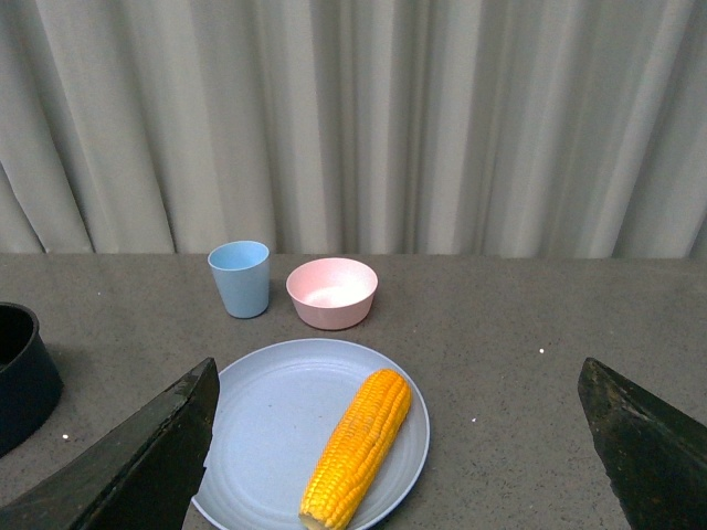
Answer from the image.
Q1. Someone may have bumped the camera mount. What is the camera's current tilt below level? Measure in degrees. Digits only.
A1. 30

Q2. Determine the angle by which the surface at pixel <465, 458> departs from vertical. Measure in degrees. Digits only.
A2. 90

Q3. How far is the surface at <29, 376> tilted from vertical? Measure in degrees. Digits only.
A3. 4

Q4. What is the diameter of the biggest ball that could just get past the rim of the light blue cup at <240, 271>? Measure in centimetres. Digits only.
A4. 7.4

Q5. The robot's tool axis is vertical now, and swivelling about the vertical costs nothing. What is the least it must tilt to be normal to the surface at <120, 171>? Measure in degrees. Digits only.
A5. 86

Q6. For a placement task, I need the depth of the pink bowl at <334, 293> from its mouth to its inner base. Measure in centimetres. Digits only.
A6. 4.1

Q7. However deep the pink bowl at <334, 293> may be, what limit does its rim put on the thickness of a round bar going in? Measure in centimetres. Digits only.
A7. 11.6

